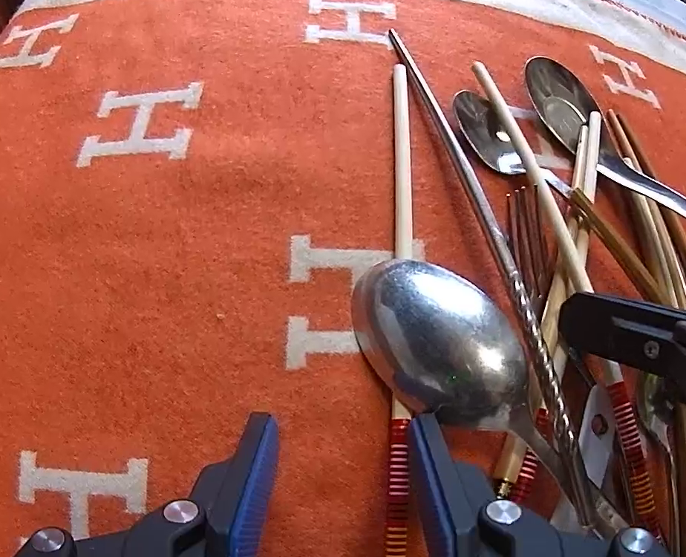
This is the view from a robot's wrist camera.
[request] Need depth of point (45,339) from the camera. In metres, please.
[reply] About 0.126 metres.
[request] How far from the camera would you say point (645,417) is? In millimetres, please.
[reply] Close to 138 millimetres.
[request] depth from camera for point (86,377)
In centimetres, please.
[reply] Its depth is about 12.4 centimetres.
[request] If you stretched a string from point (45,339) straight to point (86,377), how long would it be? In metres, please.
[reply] 0.021 metres
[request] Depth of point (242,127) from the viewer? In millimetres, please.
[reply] Its depth is about 168 millimetres.
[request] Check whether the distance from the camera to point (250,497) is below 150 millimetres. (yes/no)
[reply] Yes
